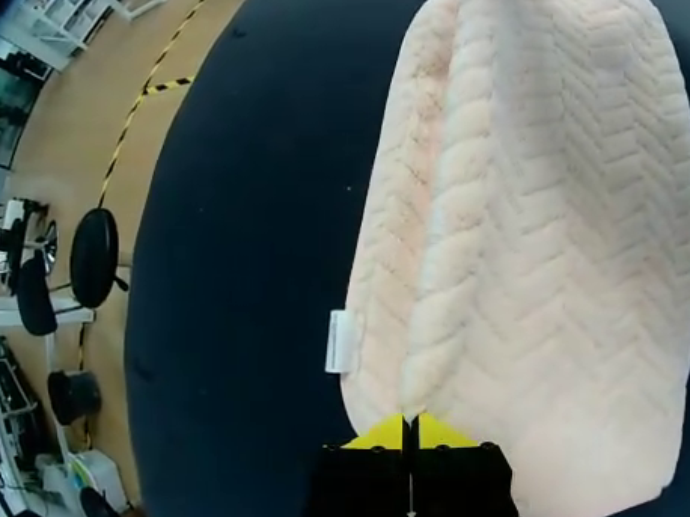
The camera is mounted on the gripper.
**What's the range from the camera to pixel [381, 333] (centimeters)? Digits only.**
13.8

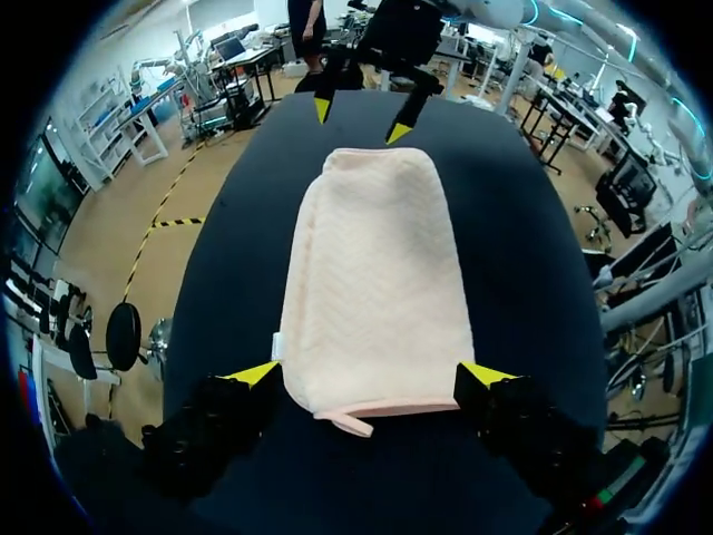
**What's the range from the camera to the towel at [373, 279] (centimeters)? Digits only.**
24.5

